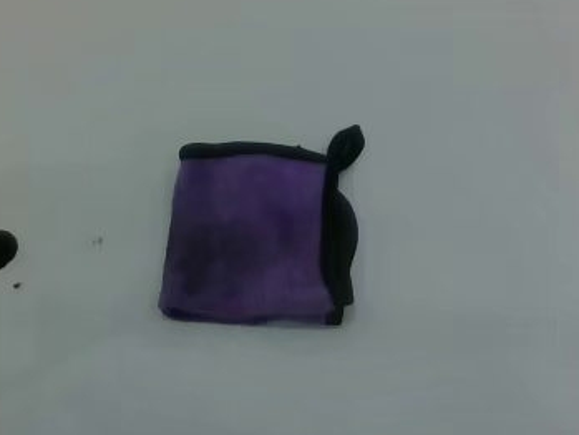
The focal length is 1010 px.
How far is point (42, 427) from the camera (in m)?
0.545
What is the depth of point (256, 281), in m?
0.572
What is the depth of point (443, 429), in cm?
52.5
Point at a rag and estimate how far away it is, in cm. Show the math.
Pixel: (256, 234)
Endpoints: (171, 216), (358, 229)
Apparent size = sqrt((358 - 171)^2 + (229 - 216)^2) = 187 px
True size ≈ 11.1 cm
Distance = focal length * true size / apparent size = 1010 * 11.1 / 187 = 60.0 cm
